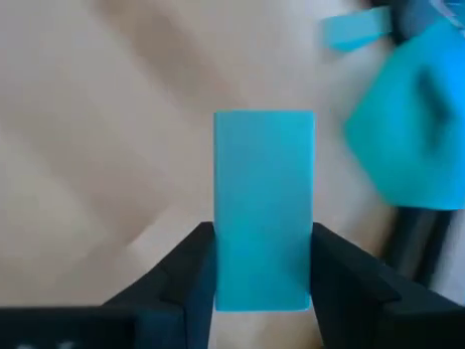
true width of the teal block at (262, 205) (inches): 1.1
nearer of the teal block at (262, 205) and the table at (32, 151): teal block
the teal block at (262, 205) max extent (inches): 2.3
